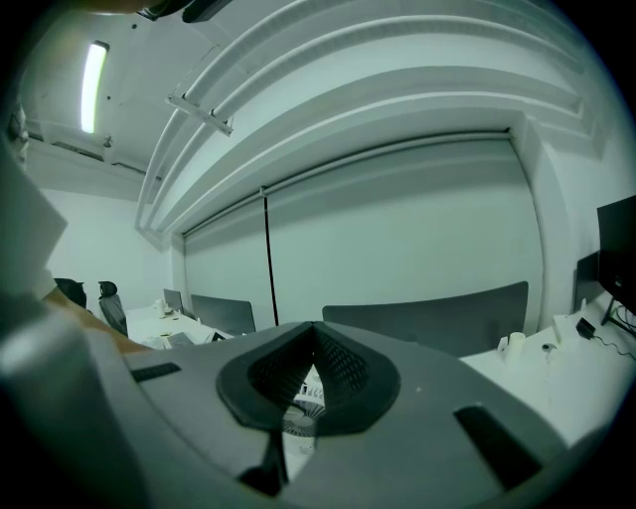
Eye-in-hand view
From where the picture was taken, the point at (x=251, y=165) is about 87 centimeters away.
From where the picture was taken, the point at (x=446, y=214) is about 58 centimeters away.
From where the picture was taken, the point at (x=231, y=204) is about 125 centimeters away.
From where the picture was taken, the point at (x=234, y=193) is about 107 centimeters away.
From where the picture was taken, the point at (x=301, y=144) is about 71 centimeters away.
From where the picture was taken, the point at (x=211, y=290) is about 138 centimeters away.
